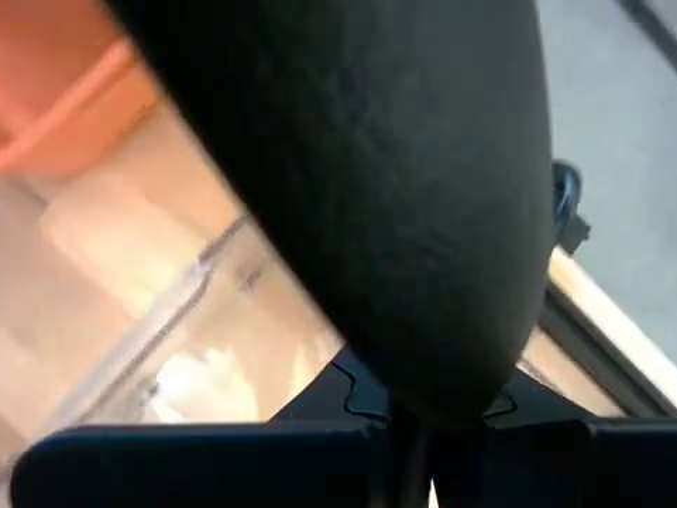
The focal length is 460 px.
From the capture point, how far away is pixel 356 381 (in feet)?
0.227

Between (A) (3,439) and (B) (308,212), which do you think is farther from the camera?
(A) (3,439)

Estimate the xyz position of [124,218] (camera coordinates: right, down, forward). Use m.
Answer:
(-0.104, -0.018, 0.232)

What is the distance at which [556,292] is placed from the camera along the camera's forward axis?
24.8 centimetres

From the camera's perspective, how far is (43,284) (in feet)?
0.744

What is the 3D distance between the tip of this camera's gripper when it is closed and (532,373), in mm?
191

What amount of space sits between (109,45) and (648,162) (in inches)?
56.67

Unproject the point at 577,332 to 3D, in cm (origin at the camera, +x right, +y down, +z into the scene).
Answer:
(13.6, 4.4, 25.1)

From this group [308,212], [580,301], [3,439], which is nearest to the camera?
[308,212]

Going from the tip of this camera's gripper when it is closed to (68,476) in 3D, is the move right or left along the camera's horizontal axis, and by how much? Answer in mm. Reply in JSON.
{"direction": "left", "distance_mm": 38}

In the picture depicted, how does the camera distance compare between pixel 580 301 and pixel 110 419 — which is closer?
pixel 110 419

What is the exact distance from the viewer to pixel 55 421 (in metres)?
0.226

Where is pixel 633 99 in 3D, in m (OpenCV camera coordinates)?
(0.847, -0.443, 1.251)

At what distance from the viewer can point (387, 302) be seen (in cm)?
5.4

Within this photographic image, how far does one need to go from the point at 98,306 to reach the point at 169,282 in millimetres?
35

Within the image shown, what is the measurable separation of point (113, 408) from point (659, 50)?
1.620 m

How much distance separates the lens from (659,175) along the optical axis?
1255 mm

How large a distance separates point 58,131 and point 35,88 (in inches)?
3.28

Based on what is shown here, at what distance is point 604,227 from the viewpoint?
1223mm

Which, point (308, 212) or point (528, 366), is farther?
point (528, 366)

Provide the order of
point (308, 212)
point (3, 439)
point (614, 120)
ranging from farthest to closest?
point (614, 120), point (3, 439), point (308, 212)

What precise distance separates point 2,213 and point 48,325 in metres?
0.057

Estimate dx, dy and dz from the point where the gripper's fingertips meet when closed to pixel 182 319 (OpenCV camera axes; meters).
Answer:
(-0.095, 0.015, 0.127)

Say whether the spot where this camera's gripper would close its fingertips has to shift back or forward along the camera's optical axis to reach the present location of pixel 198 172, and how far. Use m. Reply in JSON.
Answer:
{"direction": "forward", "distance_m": 0.129}

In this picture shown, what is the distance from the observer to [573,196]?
22.9cm

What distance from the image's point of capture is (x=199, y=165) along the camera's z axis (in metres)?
0.238
